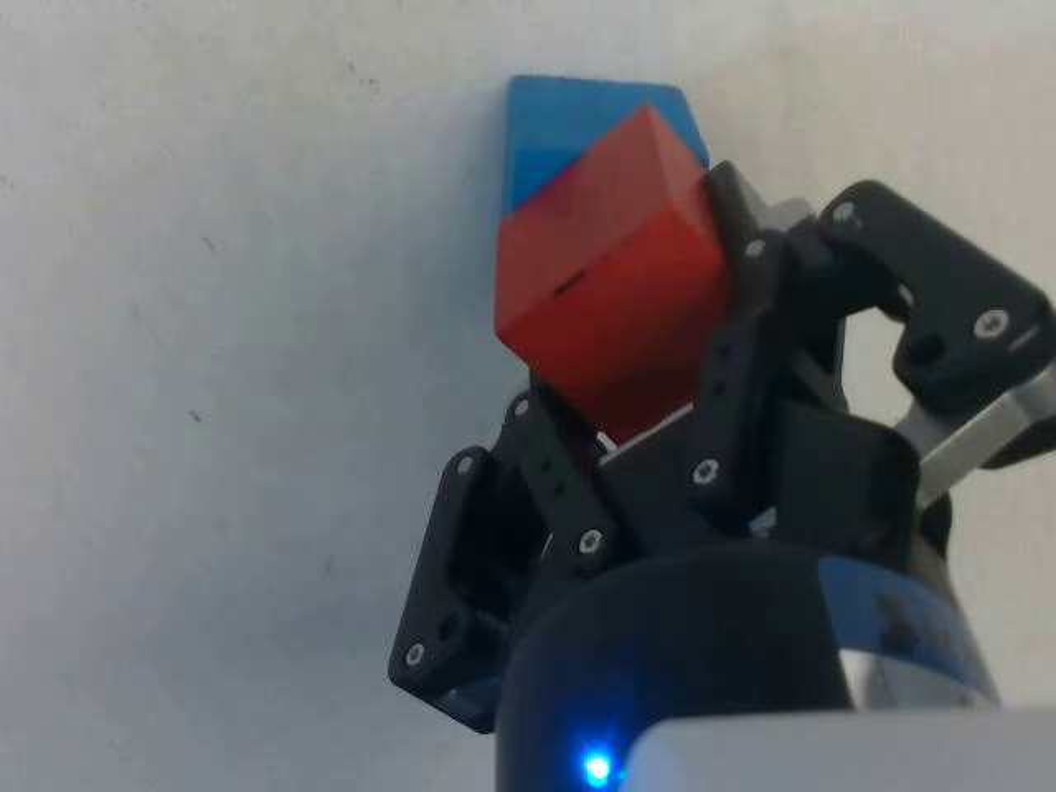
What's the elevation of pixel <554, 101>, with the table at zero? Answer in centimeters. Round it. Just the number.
2
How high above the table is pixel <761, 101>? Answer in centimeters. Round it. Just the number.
0
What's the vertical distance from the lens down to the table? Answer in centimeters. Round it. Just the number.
28
